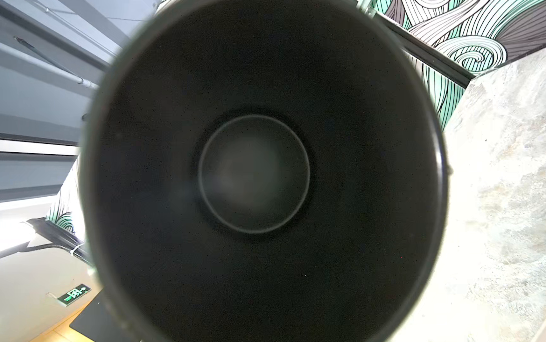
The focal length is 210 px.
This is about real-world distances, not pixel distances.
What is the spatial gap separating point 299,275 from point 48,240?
0.846 metres

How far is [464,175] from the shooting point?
18.04 inches

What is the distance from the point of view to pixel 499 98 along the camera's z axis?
0.470 metres

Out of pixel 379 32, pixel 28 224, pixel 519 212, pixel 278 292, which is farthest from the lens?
pixel 28 224

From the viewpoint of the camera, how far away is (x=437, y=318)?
0.358 meters

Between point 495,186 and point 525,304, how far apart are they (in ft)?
0.631

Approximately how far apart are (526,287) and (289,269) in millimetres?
384

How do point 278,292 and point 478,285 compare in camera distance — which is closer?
point 278,292

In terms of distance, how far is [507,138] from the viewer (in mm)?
405

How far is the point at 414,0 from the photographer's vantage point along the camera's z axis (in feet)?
1.758

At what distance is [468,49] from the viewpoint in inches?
21.92

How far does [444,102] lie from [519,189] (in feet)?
1.328

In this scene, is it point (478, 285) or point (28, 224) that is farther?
point (28, 224)

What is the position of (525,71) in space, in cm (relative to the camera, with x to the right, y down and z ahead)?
(54.4, -19.9, 44.1)

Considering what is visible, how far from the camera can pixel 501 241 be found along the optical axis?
326 mm

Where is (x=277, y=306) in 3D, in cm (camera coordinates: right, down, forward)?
(0.2, 4.5, 7.8)

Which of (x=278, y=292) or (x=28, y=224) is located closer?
(x=278, y=292)

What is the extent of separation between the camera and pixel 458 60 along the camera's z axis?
0.594 metres

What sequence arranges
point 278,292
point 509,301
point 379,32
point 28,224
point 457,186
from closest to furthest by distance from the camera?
point 379,32
point 278,292
point 509,301
point 457,186
point 28,224

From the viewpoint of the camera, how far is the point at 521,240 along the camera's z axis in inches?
11.88

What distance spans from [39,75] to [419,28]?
2618mm

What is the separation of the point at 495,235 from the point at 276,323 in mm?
452

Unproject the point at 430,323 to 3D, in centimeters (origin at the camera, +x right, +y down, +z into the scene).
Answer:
(27.2, 24.6, 36.7)
